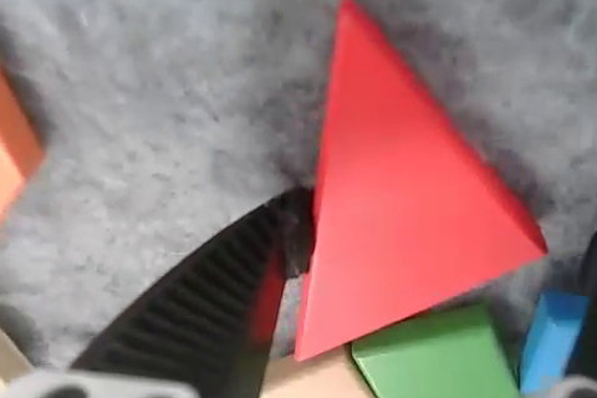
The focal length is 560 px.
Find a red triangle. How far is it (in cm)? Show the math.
Location: (397, 179)
Edge pixels: (317, 177), (521, 202)
Apparent size = √((521 - 317)² + (202 - 177)²) = 206 px
Real size ≈ 4.3 cm
Distance from the camera = focal length · real size / apparent size = 560 · 4.3 / 206 = 11.7 cm
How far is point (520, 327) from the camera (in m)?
0.144
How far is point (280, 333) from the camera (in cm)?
15.0
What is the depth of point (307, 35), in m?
0.094
